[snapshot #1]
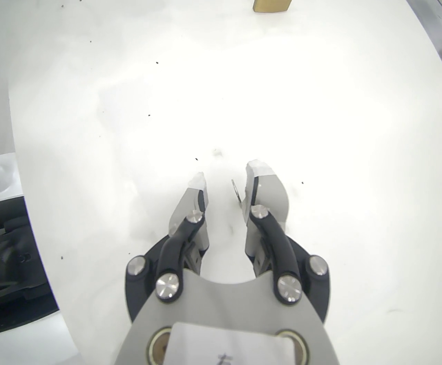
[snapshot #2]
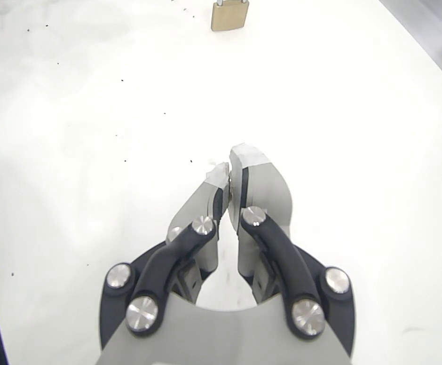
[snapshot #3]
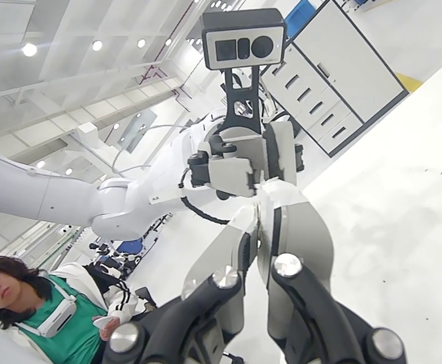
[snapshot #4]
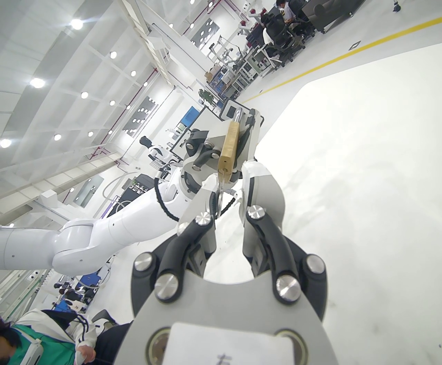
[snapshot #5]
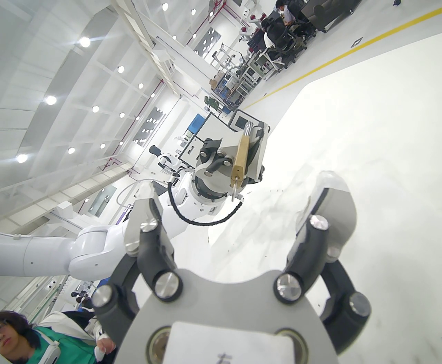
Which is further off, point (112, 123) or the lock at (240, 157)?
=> point (112, 123)
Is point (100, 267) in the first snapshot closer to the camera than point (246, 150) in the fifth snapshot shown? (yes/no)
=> yes
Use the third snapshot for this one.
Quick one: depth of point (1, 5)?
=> 114.3 in
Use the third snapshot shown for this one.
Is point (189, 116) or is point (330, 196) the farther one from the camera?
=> point (189, 116)
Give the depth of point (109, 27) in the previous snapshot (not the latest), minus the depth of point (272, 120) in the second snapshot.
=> 113.0 in
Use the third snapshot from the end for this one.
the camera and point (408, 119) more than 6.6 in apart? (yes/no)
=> yes
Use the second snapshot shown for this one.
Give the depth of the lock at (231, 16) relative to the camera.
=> 9.3 in
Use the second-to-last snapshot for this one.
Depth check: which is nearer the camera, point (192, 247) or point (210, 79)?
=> point (192, 247)
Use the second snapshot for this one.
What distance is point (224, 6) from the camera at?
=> 9.0 in
